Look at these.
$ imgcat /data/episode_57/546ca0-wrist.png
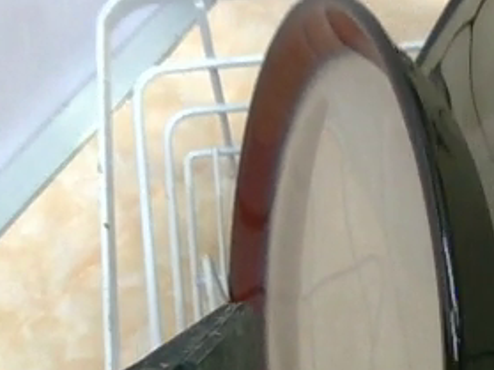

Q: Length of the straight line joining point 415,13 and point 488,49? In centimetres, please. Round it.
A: 19
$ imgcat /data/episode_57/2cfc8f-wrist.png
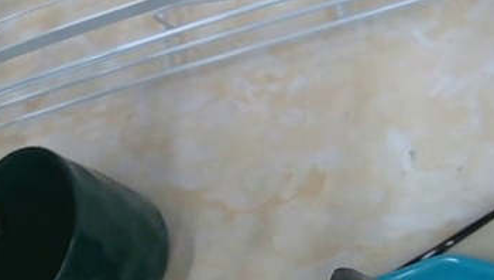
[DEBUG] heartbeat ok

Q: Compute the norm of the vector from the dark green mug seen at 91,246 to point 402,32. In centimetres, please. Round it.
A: 23
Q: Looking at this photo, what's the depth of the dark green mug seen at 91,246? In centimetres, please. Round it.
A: 29
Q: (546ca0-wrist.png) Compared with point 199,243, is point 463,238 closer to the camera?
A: Yes
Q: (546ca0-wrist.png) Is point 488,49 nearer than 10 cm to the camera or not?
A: No
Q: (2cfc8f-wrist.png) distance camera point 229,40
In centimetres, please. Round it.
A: 42
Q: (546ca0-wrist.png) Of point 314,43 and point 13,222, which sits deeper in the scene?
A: point 13,222
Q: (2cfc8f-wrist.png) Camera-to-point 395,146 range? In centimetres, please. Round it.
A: 36
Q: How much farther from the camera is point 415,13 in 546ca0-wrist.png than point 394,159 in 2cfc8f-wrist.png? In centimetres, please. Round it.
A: 6
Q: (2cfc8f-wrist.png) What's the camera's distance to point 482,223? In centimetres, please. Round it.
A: 32
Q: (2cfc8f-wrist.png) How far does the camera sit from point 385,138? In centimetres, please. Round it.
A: 37
